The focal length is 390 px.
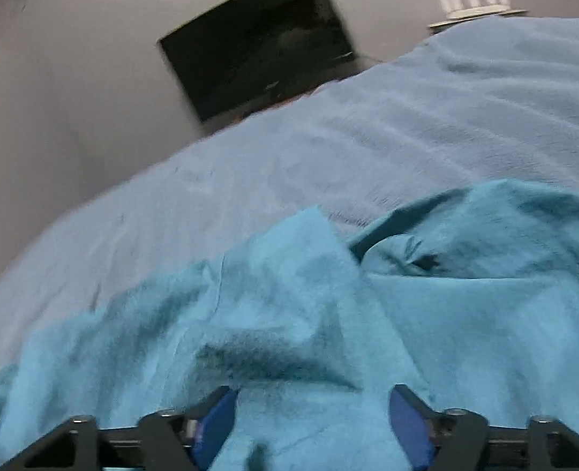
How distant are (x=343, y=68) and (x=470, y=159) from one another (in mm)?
1553

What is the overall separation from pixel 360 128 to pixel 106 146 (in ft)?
6.702

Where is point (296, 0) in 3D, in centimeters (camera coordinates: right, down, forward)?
(1.7, -99.0, 148.9)

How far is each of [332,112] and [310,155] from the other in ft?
0.446

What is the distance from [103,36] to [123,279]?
1.927m

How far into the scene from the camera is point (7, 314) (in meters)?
0.551

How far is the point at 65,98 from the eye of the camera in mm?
2006

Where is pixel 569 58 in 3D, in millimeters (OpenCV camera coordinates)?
(320, -222, 358)

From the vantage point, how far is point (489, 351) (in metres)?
0.148

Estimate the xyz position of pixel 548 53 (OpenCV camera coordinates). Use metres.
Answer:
(0.316, -0.242, 0.393)

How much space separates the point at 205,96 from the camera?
5.800ft

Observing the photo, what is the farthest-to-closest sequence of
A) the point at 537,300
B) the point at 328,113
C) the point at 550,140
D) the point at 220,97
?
the point at 220,97
the point at 328,113
the point at 550,140
the point at 537,300

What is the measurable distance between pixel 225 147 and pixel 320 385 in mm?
588

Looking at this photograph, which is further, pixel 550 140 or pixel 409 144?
pixel 409 144

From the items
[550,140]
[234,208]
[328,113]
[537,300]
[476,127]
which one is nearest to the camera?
[537,300]

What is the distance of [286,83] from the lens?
5.537 feet

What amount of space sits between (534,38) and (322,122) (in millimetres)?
331

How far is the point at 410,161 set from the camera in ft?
1.138

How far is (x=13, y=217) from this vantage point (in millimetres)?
1994

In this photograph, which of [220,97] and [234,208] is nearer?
[234,208]

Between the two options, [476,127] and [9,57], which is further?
[9,57]

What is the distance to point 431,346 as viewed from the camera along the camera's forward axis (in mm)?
165

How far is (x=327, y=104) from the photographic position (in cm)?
63.1
